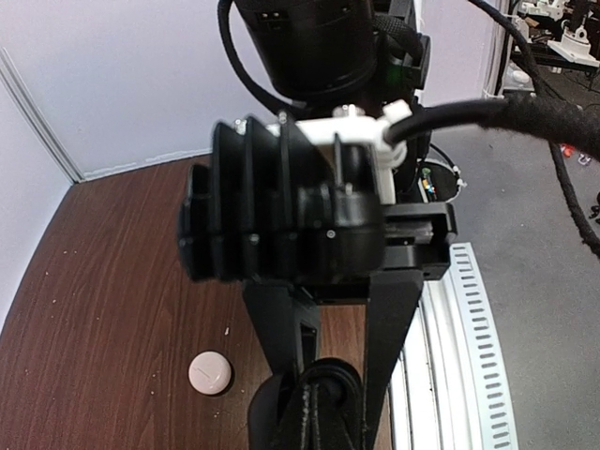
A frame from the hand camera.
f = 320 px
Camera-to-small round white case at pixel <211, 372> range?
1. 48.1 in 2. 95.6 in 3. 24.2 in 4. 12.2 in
4.
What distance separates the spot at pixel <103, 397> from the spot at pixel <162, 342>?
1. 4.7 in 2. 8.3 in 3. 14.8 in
1.
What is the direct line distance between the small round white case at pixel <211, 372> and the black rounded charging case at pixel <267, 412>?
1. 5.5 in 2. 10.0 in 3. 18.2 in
2.
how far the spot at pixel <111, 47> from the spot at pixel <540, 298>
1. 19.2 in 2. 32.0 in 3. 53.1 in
2.
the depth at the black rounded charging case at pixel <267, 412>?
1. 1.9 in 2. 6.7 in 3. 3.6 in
3.
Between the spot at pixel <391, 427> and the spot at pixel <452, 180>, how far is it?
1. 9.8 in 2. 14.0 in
2.
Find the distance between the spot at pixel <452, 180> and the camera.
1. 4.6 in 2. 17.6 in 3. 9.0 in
2.
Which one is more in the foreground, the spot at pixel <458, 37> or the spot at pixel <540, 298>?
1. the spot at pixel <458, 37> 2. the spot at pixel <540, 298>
2.
